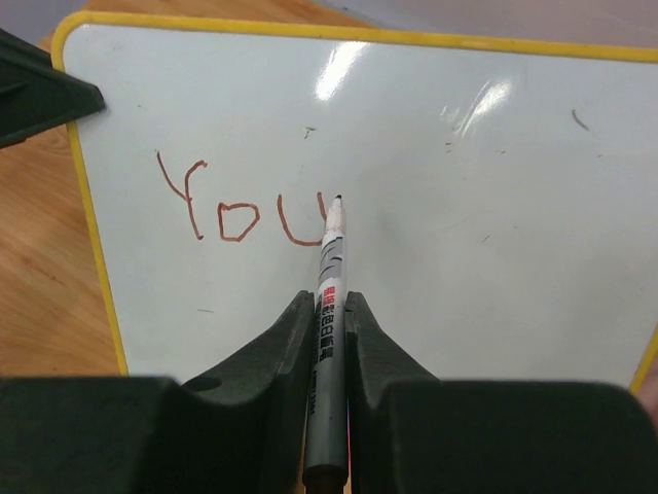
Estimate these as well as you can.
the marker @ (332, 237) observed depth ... 170 mm
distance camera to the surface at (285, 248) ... 261 mm
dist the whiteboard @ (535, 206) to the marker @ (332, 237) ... 124 mm
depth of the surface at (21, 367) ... 400 mm
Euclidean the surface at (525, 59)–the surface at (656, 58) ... 58 mm
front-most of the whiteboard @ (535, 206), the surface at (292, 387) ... the surface at (292, 387)
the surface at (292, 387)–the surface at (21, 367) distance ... 420 mm
